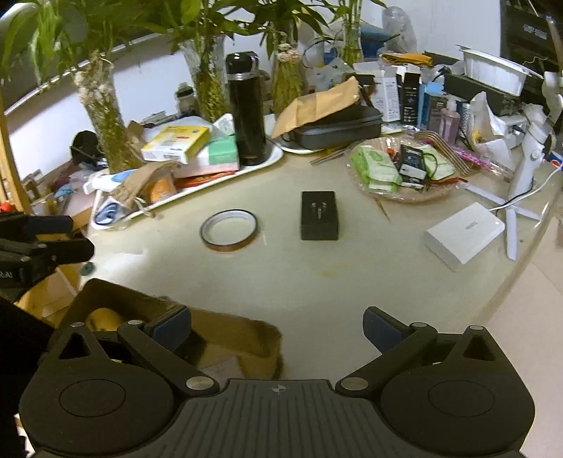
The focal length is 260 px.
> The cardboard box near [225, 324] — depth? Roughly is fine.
22 cm
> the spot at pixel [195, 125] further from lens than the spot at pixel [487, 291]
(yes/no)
Yes
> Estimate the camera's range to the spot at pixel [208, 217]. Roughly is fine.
44 cm
